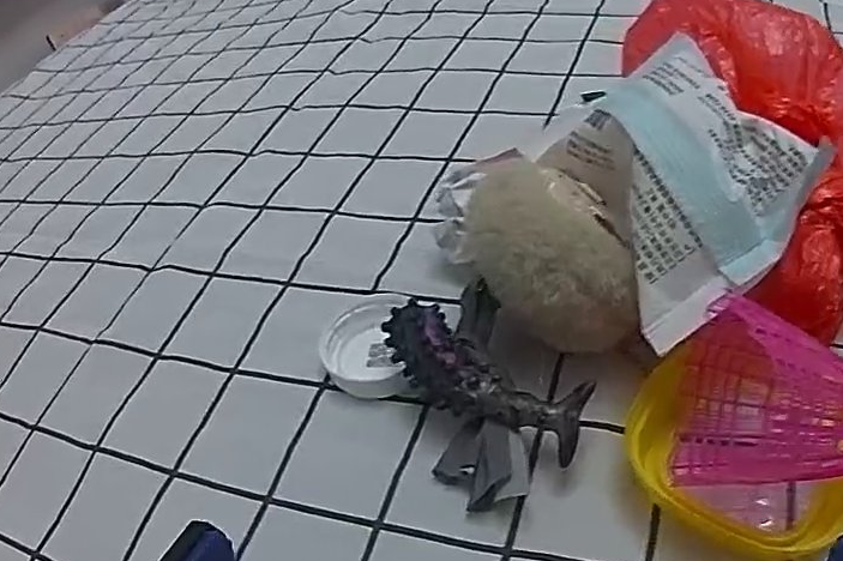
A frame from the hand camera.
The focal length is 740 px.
Rejecting the object shown higher in the frame, which of the beige fuzzy ball @ (547, 249) or the small white cap @ (354, 351) would be chosen?
a) the beige fuzzy ball
b) the small white cap
Answer: b
If the beige fuzzy ball @ (547, 249) were nudged slightly to the left from the camera's view, would the beige fuzzy ball @ (547, 249) and the small white cap @ (354, 351) end up closer together or further apart?
a) further apart
b) closer together
Answer: b
Would the red plastic bag @ (781, 65) sit on the right once the photo is rotated through 180 degrees?
a) no
b) yes
Answer: a
If you stood facing the lens, would the beige fuzzy ball @ (547, 249) be on your right compared to the small white cap @ (354, 351)?
a) no
b) yes
Answer: a
